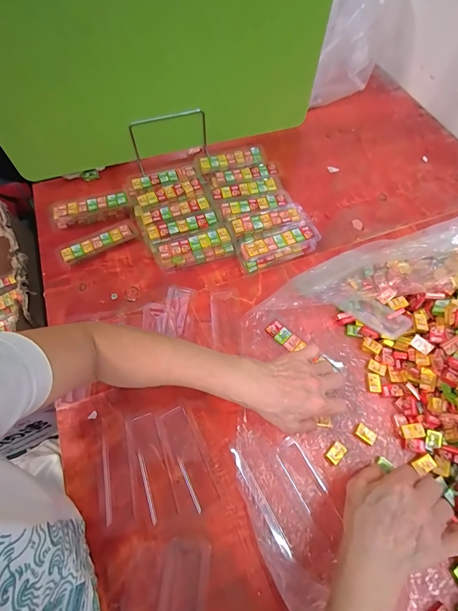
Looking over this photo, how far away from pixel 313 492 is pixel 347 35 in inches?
35.21

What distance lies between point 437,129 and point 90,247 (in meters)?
0.834

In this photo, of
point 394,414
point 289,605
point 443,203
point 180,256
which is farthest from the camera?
point 443,203

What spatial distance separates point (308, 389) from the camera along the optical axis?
35.0 centimetres

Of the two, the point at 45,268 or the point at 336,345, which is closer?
the point at 336,345

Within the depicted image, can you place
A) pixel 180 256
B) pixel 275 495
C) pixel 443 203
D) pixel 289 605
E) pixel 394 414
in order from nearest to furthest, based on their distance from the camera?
pixel 289 605, pixel 275 495, pixel 394 414, pixel 180 256, pixel 443 203

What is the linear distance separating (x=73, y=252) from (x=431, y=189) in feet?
2.331

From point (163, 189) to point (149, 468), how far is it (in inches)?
18.14

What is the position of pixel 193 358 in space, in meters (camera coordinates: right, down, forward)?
(-0.041, 0.060, 0.349)

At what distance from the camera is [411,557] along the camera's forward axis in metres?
0.288

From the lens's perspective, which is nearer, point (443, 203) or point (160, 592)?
point (160, 592)

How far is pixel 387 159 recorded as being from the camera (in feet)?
2.177

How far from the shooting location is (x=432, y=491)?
0.331 m

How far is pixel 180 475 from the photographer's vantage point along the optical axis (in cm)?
38.3

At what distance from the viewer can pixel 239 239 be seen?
53.4cm

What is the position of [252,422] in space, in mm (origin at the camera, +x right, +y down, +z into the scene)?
(33, 158, 411)

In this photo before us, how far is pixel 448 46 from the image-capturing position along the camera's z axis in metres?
0.658

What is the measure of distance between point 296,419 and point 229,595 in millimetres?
202

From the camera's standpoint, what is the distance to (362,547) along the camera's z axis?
0.288 meters

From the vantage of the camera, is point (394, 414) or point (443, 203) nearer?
point (394, 414)

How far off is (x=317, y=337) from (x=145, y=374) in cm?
26.6

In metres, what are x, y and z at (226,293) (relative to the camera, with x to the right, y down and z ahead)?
(-0.004, -0.021, 0.503)

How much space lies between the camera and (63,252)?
1.702ft
